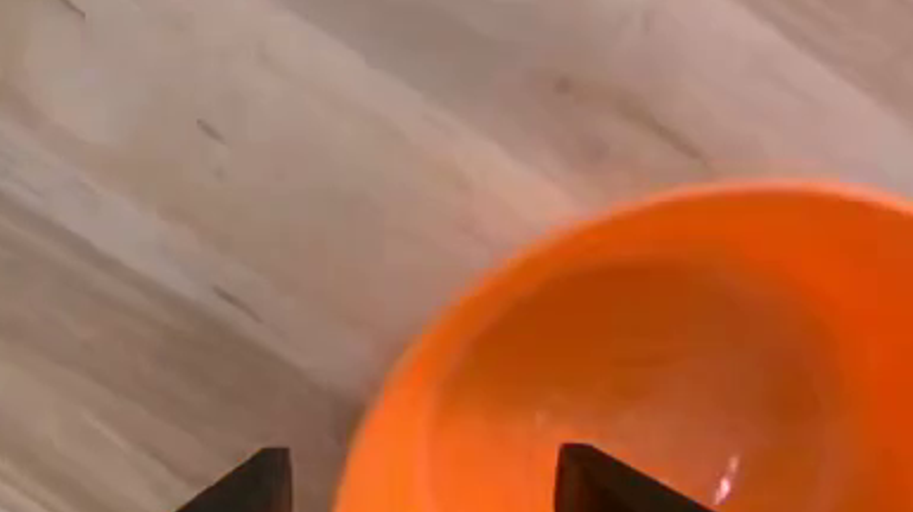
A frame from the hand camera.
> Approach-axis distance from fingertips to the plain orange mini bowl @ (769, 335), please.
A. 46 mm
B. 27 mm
A.
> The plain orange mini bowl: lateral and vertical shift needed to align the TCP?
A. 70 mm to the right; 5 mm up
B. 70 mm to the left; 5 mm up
A.
